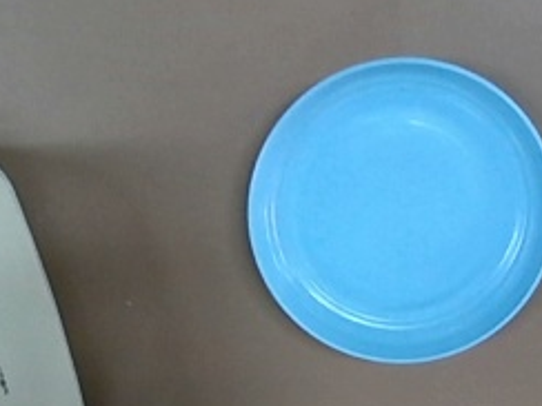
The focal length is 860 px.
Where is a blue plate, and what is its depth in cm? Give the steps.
Position in the image: (403, 194)
Opposite edges: (403, 58), (403, 362)
Size in pixels = 362 - 58 = 304 px
True size ≈ 19.9 cm
Depth = focal length * true size / size in pixels = 860 * 19.9 / 304 = 56.3 cm
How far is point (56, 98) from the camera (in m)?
0.559
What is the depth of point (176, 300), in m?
0.591
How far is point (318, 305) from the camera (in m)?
0.577
